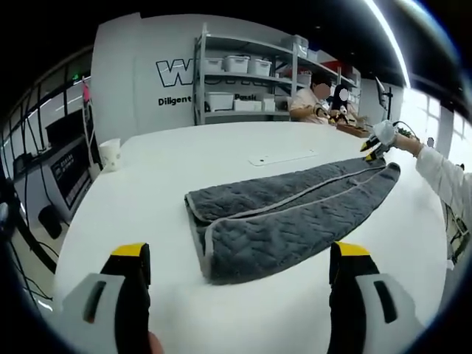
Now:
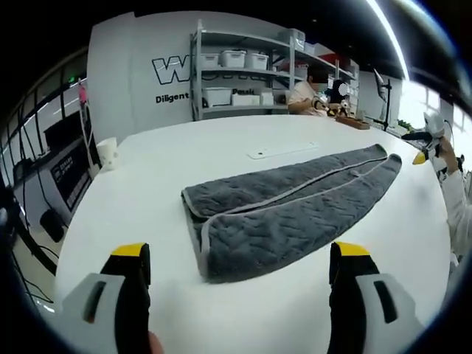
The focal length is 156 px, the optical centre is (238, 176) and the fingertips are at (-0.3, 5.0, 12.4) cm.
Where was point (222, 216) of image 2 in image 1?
[224, 220]
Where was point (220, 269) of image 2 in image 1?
[222, 272]
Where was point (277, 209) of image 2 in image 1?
[277, 215]
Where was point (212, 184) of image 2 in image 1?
[215, 189]
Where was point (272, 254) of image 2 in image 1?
[272, 258]
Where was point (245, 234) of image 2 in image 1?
[247, 239]
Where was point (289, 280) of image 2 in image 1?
[288, 283]
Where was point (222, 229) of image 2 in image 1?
[225, 233]
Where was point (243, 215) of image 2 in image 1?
[245, 220]
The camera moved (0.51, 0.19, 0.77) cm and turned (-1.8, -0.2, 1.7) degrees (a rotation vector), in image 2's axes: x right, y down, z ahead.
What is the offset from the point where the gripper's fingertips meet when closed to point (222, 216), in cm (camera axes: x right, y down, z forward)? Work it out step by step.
Same point in image 1: (224, 220)
Lens distortion: small
Without the rotation = (224, 220) rotated by (1.8, 0.2, -1.7) degrees = (226, 215)
Shift in x = 226 - 222 = 4 px, too small to triangulate
Estimated depth: about 19.5 cm
Right of the camera = (x - centre x) * depth / focal length = (222 - 238) * 19.5 / 156 = -2.0 cm
Down from the camera = (y - centre y) * depth / focal length = (216 - 176) * 19.5 / 156 = 5.0 cm
From the fingertips = (right, down, depth) - fingertips = (-2.0, 5.0, 19.5) - (-0.3, 5.0, 12.4) = (-1.7, 0.0, 7.1) cm
If I closed now, would that point be between the fingertips? no
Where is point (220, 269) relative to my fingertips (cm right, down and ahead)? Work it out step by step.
Same point in image 1: (222, 272)
Lens distortion: too large to triangulate
Estimated depth: about 13.0 cm
Right of the camera: about -1.8 cm
Down from the camera: about 8.9 cm
From the fingertips = (right, down, depth) - fingertips = (-1.8, 8.9, 13.0) - (-0.3, 5.0, 12.4) = (-1.5, 3.9, 0.6) cm
If I closed now, would that point be between the fingertips? no
